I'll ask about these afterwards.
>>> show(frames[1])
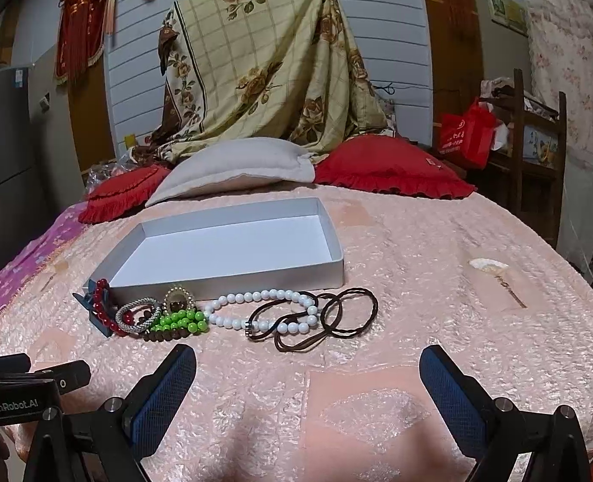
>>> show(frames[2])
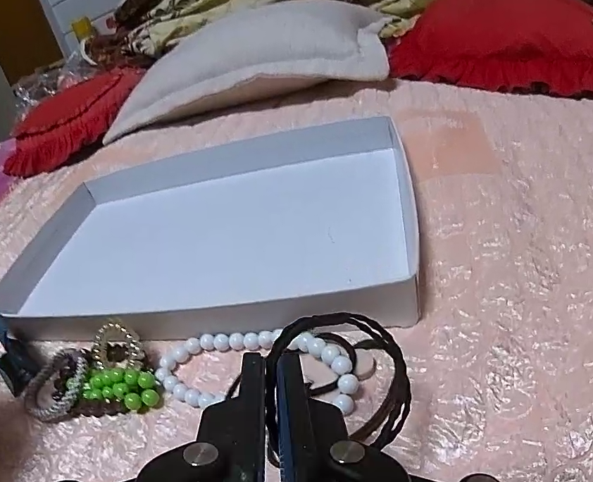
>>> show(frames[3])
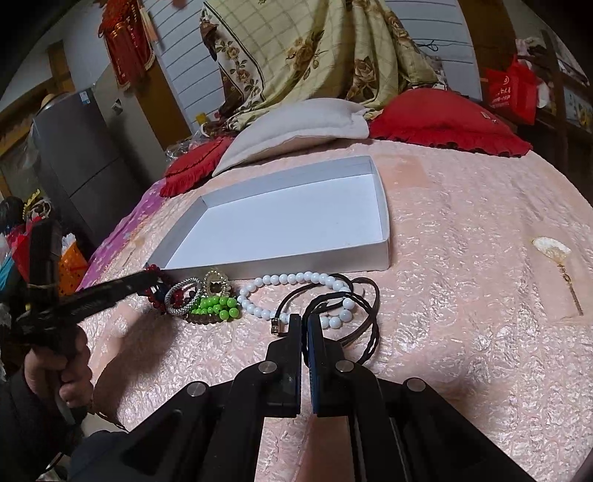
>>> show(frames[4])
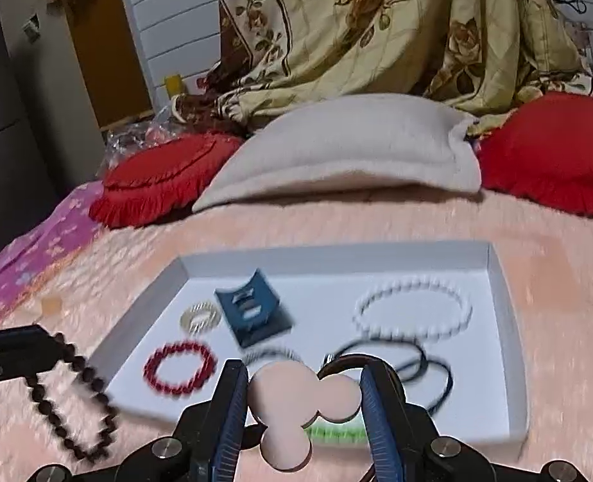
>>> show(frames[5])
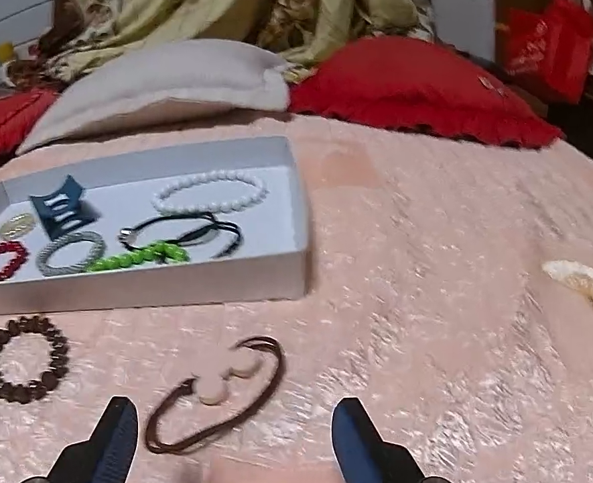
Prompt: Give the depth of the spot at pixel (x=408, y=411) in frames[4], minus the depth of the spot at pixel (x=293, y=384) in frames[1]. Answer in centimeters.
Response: -9.0 centimeters

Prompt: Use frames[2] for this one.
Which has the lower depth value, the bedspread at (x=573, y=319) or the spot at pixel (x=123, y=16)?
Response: the bedspread at (x=573, y=319)

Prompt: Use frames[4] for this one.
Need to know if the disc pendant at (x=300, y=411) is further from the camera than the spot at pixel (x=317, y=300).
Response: nope

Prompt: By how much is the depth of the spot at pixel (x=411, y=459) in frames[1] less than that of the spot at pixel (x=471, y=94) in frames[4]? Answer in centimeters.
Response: 82.9 centimeters

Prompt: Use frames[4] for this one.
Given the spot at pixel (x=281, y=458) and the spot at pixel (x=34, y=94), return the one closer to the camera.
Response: the spot at pixel (x=281, y=458)

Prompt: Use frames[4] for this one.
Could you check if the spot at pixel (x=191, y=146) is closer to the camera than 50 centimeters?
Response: nope

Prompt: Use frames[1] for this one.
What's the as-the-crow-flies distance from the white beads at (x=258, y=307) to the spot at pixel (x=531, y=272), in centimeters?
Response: 36.6 centimeters

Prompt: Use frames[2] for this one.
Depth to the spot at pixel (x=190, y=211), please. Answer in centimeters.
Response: 38.2 centimeters

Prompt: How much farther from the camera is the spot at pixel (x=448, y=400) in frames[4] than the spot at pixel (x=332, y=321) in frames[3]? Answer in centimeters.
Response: 6.0 centimeters

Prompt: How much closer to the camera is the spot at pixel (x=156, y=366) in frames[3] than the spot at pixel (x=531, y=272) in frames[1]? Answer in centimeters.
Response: 6.6 centimeters

